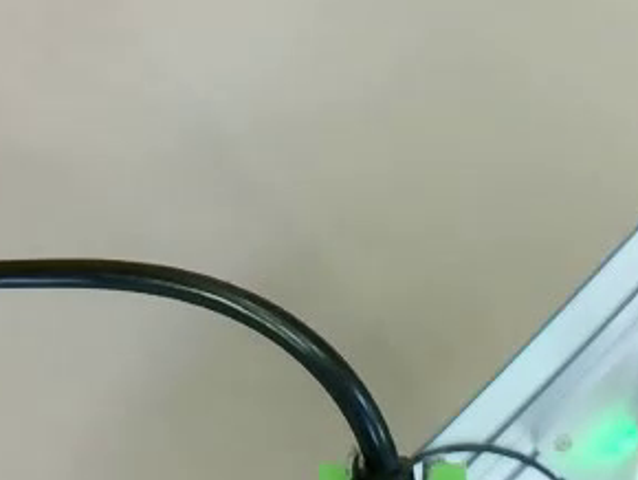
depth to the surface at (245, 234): 0.300 m.
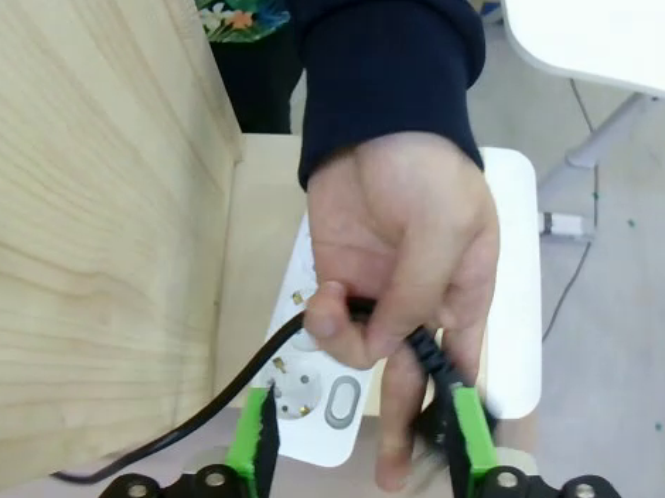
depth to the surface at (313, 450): 0.284 m.
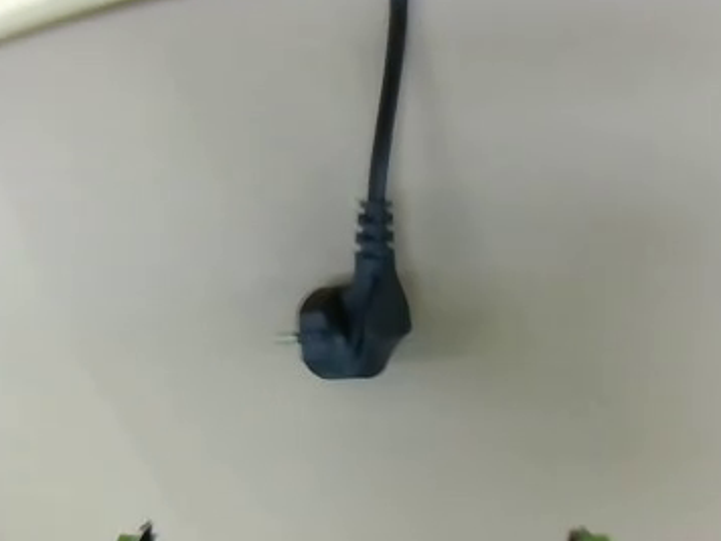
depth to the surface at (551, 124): 0.257 m.
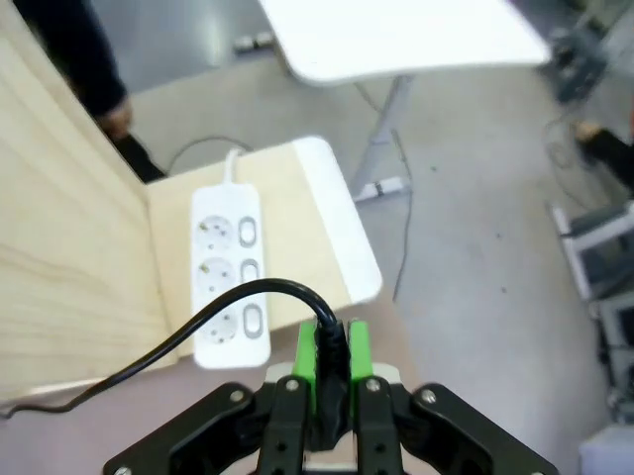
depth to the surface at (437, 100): 1.638 m.
